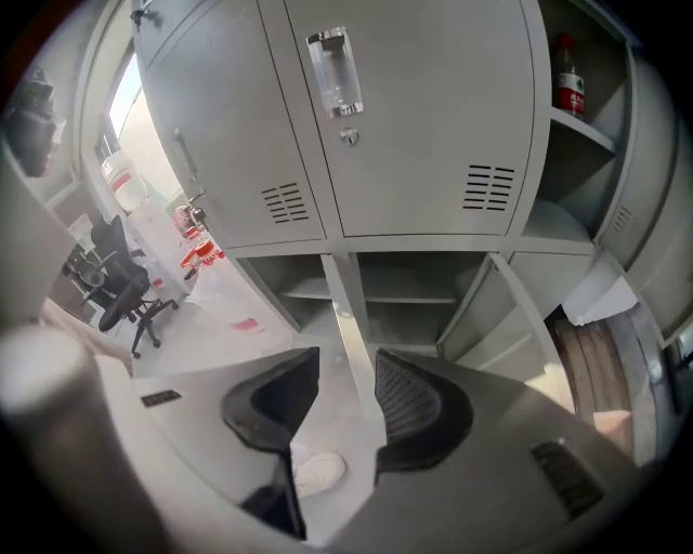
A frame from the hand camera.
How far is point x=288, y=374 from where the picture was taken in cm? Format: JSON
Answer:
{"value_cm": 6.9}
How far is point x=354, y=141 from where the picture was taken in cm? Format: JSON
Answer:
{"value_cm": 16.0}
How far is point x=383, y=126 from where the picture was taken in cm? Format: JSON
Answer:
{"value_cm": 14.2}
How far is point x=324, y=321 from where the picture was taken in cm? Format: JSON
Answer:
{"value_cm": 69.0}
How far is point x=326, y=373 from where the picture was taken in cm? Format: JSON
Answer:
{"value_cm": 58.2}
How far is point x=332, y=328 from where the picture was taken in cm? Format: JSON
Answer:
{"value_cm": 66.4}
